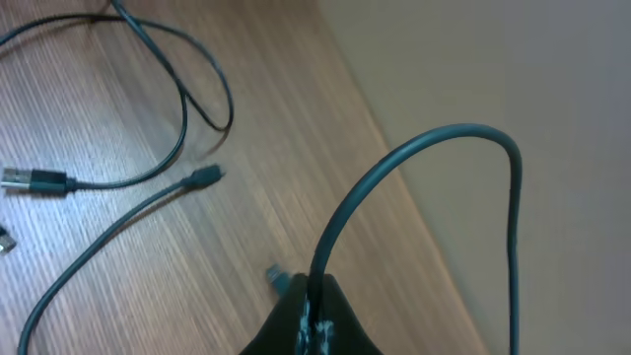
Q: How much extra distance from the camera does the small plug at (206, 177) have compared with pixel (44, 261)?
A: Around 7.1 centimeters
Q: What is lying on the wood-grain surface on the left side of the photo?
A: Dark cables with connectors are lying on the wood-grain surface.
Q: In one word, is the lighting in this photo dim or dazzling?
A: Dim
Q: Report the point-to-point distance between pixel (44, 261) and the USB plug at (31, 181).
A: Around 4.9 centimeters
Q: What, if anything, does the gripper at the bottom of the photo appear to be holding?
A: The gripper appears to be holding a dark cable.
